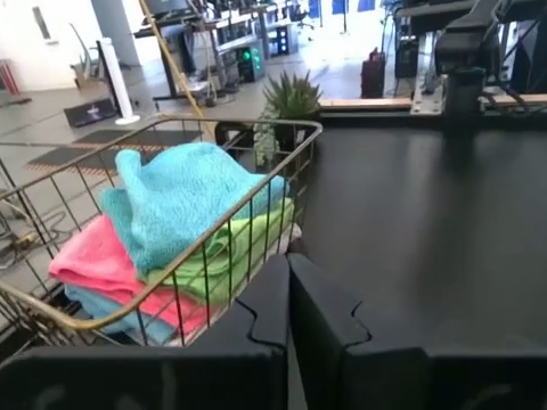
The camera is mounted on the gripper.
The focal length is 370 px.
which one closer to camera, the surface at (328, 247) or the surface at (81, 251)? the surface at (81, 251)
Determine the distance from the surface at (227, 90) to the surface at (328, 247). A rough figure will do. about 410 cm
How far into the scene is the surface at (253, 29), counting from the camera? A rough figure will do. about 437 cm
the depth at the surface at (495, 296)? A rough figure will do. about 31 cm
